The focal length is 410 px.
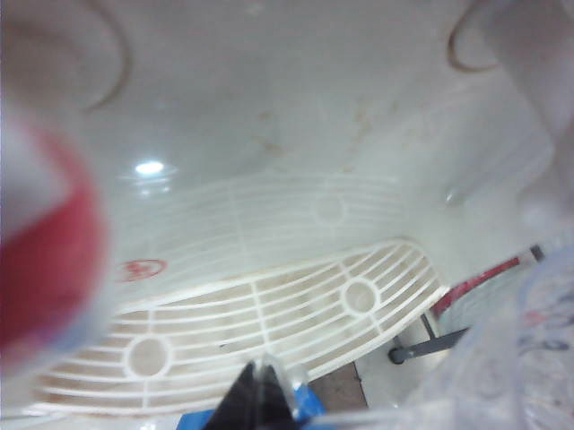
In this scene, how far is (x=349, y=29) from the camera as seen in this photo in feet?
0.279

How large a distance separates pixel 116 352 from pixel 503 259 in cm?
20.5

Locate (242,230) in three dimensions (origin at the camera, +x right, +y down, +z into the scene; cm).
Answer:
(-2.2, 0.6, 17.3)

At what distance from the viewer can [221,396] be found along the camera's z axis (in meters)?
0.213

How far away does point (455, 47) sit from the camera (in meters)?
0.100

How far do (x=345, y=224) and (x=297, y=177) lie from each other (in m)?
0.070

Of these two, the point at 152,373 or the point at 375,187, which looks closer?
the point at 375,187

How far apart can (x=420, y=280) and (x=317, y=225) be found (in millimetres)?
100

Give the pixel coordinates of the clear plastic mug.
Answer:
[538, 359]

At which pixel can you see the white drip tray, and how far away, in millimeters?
(270,305), 235 millimeters

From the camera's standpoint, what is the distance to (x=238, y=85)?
91 mm

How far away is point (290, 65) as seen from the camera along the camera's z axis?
9.0 cm

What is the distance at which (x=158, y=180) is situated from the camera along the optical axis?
118 millimetres

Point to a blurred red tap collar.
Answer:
[45,270]

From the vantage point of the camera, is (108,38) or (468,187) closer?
(108,38)

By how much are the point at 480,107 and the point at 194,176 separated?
0.093 m

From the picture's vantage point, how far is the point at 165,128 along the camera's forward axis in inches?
3.83

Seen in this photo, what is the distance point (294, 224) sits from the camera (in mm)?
183

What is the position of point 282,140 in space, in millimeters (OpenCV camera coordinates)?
(-3, -22, 116)

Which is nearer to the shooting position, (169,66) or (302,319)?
(169,66)
